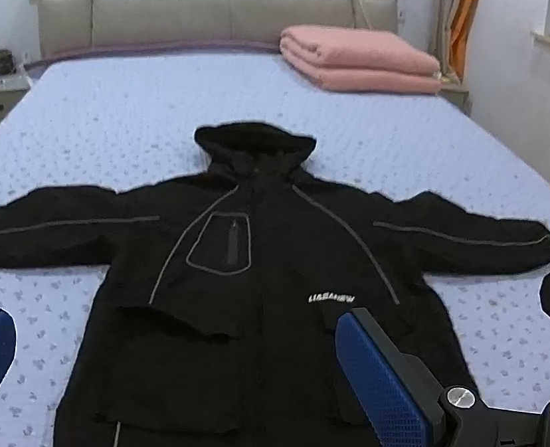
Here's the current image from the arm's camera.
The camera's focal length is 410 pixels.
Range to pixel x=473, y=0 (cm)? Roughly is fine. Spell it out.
Two hundred six centimetres
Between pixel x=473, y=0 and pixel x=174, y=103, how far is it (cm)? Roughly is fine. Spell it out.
Two hundred three centimetres
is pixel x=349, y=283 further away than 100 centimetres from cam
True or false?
False
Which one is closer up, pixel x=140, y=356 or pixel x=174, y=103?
Pixel x=140, y=356
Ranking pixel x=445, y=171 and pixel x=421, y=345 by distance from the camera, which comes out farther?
Pixel x=445, y=171
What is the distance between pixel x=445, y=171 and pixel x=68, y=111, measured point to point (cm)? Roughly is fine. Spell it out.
One hundred eighteen centimetres
